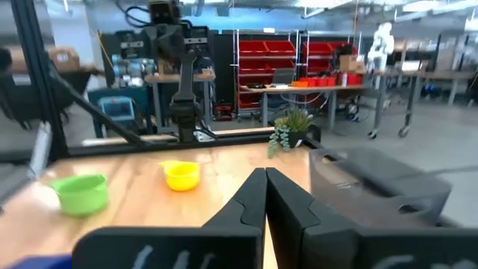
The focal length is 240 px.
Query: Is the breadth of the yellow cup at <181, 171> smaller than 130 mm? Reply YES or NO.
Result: YES.
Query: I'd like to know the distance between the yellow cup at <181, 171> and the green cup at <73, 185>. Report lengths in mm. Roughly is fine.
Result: 196 mm.
